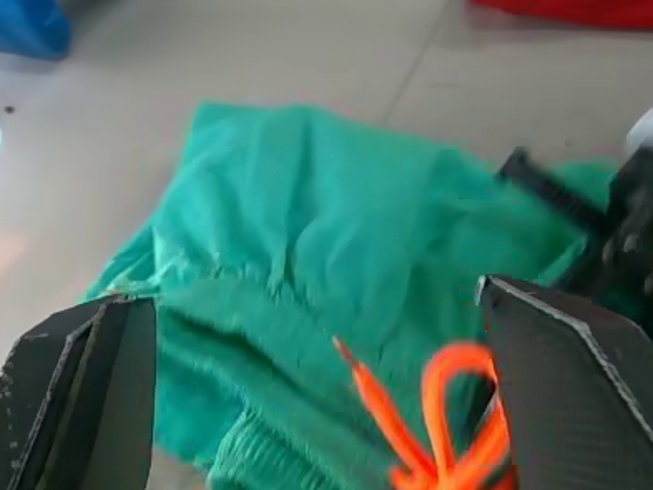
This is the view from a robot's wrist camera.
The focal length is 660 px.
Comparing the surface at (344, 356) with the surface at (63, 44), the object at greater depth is the surface at (63, 44).
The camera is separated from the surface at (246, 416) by 224mm.
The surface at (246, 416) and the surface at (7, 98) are 362mm apart.
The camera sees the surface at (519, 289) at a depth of 95mm.
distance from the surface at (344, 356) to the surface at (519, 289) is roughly 147mm
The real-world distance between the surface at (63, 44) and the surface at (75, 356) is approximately 471mm.
